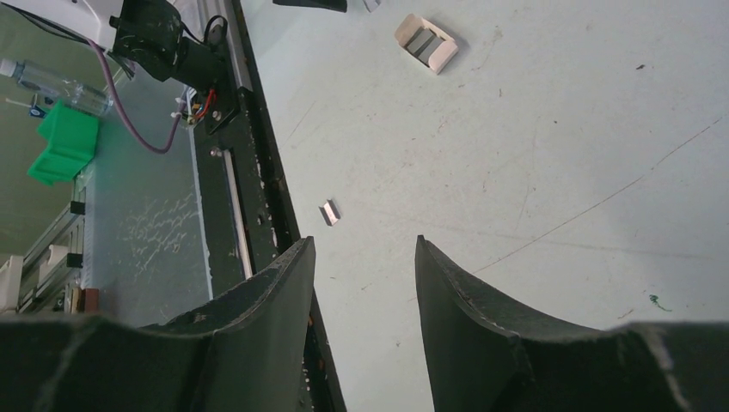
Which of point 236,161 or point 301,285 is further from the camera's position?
point 236,161

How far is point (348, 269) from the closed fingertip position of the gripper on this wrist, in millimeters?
213

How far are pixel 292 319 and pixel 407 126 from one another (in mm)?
279

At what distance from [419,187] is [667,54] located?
0.197m

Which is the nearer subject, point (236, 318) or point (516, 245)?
point (236, 318)

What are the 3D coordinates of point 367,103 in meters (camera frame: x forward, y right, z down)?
(0.391, 0.000, -0.108)

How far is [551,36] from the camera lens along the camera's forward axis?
295 millimetres

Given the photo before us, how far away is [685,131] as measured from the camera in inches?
9.13

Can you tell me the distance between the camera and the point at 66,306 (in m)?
0.655

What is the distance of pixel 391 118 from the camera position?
1.208 feet

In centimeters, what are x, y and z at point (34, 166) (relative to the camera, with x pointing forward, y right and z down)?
(78.8, -71.6, -8.4)

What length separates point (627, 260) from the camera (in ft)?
0.769

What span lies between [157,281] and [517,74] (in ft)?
1.768

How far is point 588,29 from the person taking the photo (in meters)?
0.280

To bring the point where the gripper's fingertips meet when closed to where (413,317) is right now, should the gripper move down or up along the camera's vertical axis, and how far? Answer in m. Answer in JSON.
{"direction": "down", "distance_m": 0.076}

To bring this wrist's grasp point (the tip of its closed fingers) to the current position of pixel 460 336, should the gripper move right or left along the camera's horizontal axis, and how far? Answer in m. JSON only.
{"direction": "right", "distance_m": 0.021}

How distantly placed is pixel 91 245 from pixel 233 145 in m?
0.430

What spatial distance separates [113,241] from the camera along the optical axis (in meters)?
0.659

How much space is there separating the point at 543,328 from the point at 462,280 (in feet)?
0.112

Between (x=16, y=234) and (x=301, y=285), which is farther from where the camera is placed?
(x=16, y=234)

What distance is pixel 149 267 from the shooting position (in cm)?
56.5

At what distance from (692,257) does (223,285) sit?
0.439 m

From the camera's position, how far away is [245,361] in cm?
6.5

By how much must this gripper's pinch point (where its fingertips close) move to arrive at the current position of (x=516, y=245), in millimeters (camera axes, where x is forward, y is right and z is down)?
(125, 112, 13)

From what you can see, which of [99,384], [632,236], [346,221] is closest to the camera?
[99,384]

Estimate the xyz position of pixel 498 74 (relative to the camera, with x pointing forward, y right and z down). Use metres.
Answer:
(0.314, 0.111, -0.112)

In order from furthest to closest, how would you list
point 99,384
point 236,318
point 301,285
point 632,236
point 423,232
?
point 423,232, point 632,236, point 301,285, point 236,318, point 99,384
